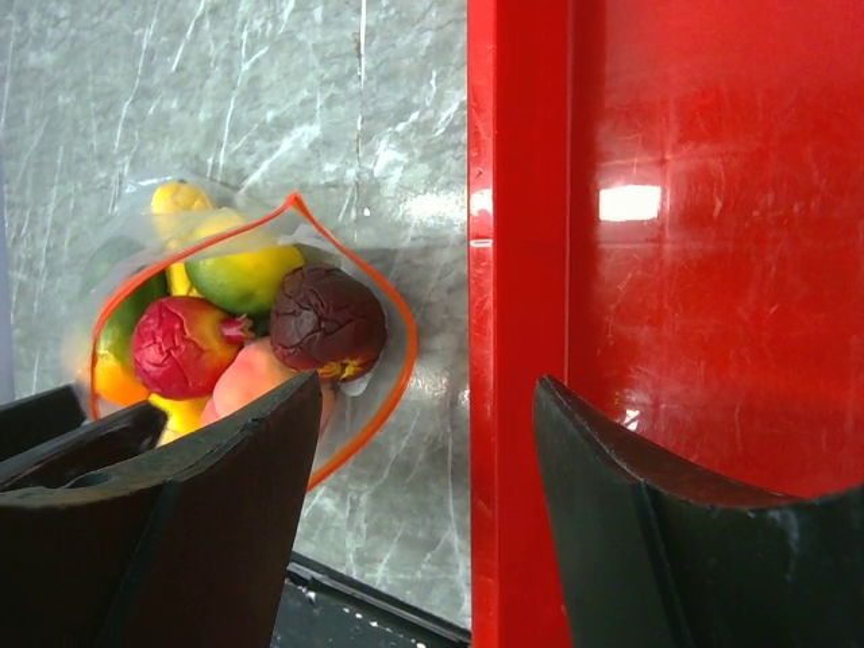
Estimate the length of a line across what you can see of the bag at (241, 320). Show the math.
Actual size ≈ 23.0 cm
Edge pixels: (82, 270), (410, 374)
Size in pixels = √((410 - 82)² + (374 - 270)²) = 344 px
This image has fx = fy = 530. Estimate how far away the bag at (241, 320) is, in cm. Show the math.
Depth = focal length × actual size / size in pixels = 530 × 23.0 / 344 = 35.4 cm
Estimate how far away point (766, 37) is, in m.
0.221
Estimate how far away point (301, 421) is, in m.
0.132
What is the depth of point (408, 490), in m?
0.342
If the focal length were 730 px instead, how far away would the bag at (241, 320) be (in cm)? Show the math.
Depth = focal length × actual size / size in pixels = 730 × 23.0 / 344 = 48.8 cm
